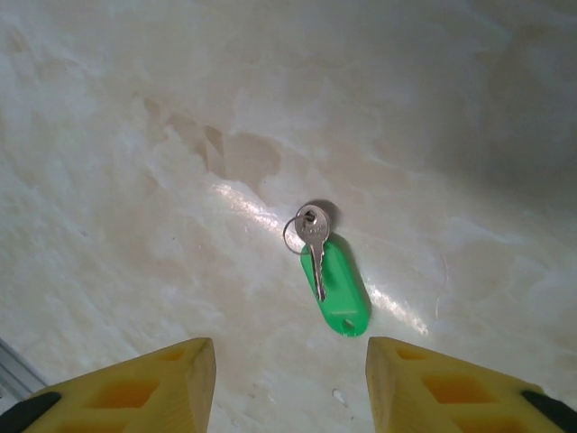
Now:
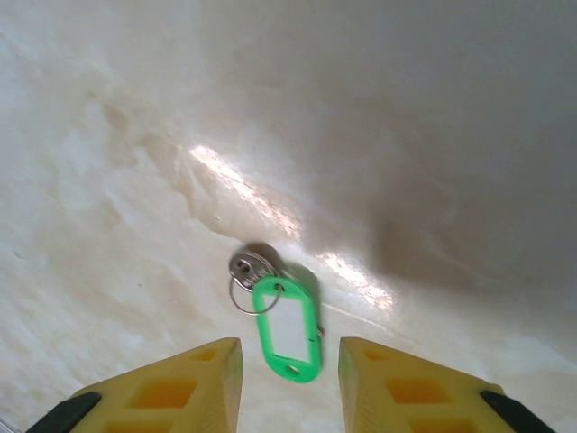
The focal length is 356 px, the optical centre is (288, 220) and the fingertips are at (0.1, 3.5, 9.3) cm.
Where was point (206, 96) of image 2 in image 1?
[210, 79]
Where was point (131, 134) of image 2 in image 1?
[162, 117]
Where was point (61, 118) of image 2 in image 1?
[115, 115]
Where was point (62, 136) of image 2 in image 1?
[116, 129]
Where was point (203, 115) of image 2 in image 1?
[209, 93]
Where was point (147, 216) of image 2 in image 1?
[175, 177]
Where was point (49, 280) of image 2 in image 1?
[106, 250]
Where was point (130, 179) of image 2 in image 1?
[163, 151]
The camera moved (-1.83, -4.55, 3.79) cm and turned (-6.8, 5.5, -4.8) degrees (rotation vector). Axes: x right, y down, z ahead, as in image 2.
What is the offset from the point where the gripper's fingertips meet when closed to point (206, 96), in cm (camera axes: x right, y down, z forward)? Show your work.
In image 1: (210, 79)
Lens distortion: small
Corrected for the turn = (210, 79) rotated by (6.8, -5.5, 4.8) degrees = (183, 15)
Shift in y = 15 - 96 = -81 px
Pixels from centre = 15 - 220 = -205 px
Depth = (focal length · move down - pixels from centre · move ahead) / shift = (356 · (-4.55) - (-205) · 3.79) / (-81) = (-1619.8 - (-776.95)) / (-81) = -842.85 / (-81) = 10.4 cm
Right of the camera = (x - centre x) · depth / focal length = (206 - 288) · 10.4 / 356 = -2.4 cm
Down from the camera = (y - centre y) · depth / focal length = (96 - 220) · 10.4 / 356 = -3.6 cm
From the fingertips = (right, down, depth) - fingertips = (-2.4, -3.6, 10.4) - (0.1, 3.5, 9.3) = (-2.5, -7.1, 1.1) cm
Between the fingers? no
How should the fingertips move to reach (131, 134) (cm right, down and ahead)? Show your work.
In image 1: (162, 117)
Lens distortion: small
Corrected for the turn = (162, 117) rotated by (6.8, -5.5, 4.8) degrees = (127, 51)
Shift in y = 51 - 134 = -83 px
Pixels from centre = 51 - 220 = -169 px
Depth = (focal length · move down - pixels from centre · move ahead) / shift = (356 · (-4.55) - (-169) · 3.79) / (-83) = (-1619.8 - (-640.51)) / (-83) = -979.29 / (-83) = 11.8 cm
Right of the camera = (x - centre x) · depth / focal length = (131 - 288) · 11.8 / 356 = -5.2 cm
Down from the camera = (y - centre y) · depth / focal length = (134 - 220) · 11.8 / 356 = -2.9 cm
From the fingertips = (right, down, depth) - fingertips = (-5.2, -2.9, 11.8) - (0.1, 3.5, 9.3) = (-5.3, -6.4, 2.5) cm
Between the fingers? no
